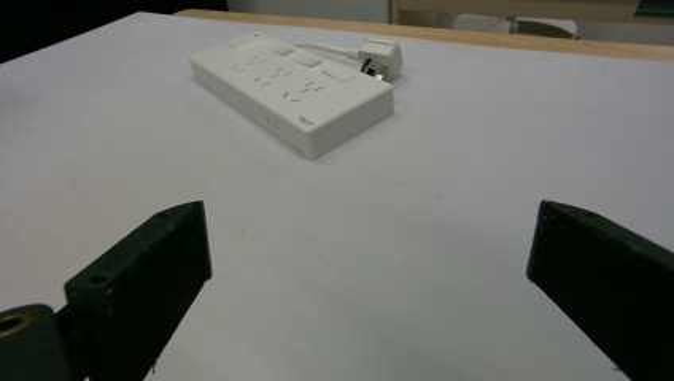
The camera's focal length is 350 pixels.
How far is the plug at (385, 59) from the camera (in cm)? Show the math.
Actual size: about 4.2 cm
Edges: (358, 53), (402, 64)
Size in pixels = sqrt((402 - 358)^2 + (64 - 53)^2) = 45 px
Depth = focal length * actual size / size in pixels = 350 * 4.2 / 45 = 32.7 cm
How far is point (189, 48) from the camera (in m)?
0.455
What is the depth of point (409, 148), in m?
0.247
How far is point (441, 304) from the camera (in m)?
0.159
